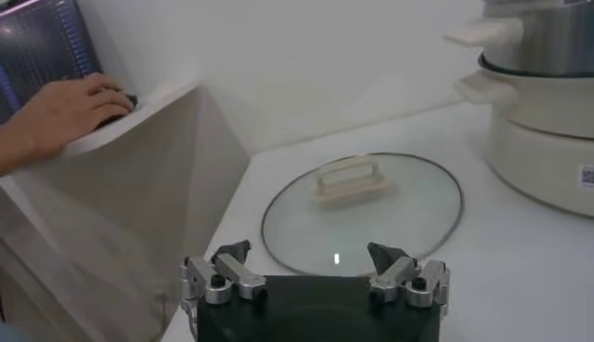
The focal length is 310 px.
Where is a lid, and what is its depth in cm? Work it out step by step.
Pixel: (384, 199)
Edges: (264, 242), (459, 186)
Size in pixels = √((459 − 264)² + (242 − 186)²) = 203 px
Actual size ≈ 27.0 cm
Distance = focal length × actual size ÷ size in pixels = 310 × 27.0 ÷ 203 = 41.2 cm
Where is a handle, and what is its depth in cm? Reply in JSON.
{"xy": [484, 90], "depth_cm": 32.5}
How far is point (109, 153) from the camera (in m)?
0.771
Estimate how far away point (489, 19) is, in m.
0.309
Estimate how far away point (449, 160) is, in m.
0.464
